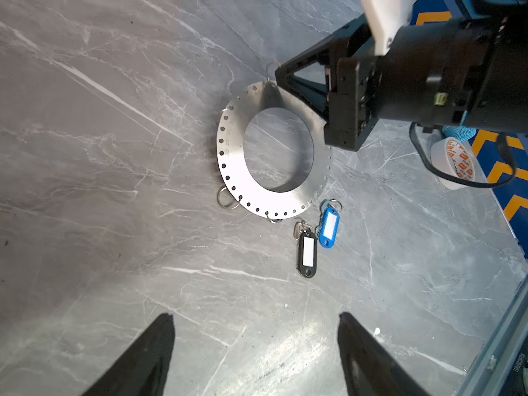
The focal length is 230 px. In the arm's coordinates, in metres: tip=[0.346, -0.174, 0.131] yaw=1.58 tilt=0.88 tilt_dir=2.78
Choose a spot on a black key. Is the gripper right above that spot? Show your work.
Black key: at (307, 250)
Spot straight below the gripper: (199, 303)
Error right in the image ~ 0.115 m
Error up in the image ~ 0.047 m
Image right, in the arm's axes = (cos(yaw), sin(yaw)) = (cos(1.58), sin(1.58)) = (-0.009, 1.000)
Image up, in the arm's axes = (-sin(yaw), cos(yaw)) = (-1.000, -0.009)
Move = error right * image right + error up * image up = 0.115 * (-0.009, 1.000) + 0.047 * (-1.000, -0.009) = (-0.048, 0.115) m
Target = tip + move = (0.346, -0.174) + (-0.048, 0.115) = (0.298, -0.059) m
Distance to move = sqrt((-0.048)**2 + 0.115**2) = 0.125 m
Lined up (within 0.02 m)? 0.125 >= 0.02, so no
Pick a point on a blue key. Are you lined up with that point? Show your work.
Blue key: at (329, 226)
Spot straight below the gripper: (199, 303)
Error right in the image ~ 0.150 m
Error up in the image ~ 0.075 m
Image right, in the arm's axes = (cos(yaw), sin(yaw)) = (cos(1.58), sin(1.58)) = (-0.009, 1.000)
Image up, in the arm's axes = (-sin(yaw), cos(yaw)) = (-1.000, -0.009)
Move = error right * image right + error up * image up = 0.150 * (-0.009, 1.000) + 0.075 * (-1.000, -0.009) = (-0.076, 0.149) m
Target = tip + move = (0.346, -0.174) + (-0.076, 0.149) = (0.270, -0.025) m
Distance to move = sqrt((-0.076)**2 + 0.149**2) = 0.167 m
Lined up (within 0.02 m)? 0.167 >= 0.02, so no
